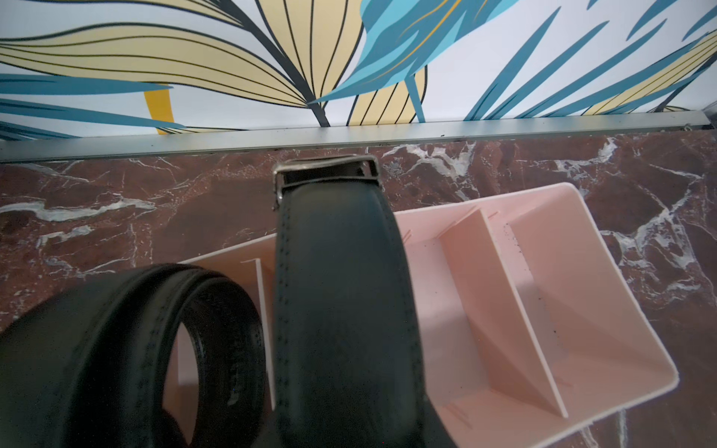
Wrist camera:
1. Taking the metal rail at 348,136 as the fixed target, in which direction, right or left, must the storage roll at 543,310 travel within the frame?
left
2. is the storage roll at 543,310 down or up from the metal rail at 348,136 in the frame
down
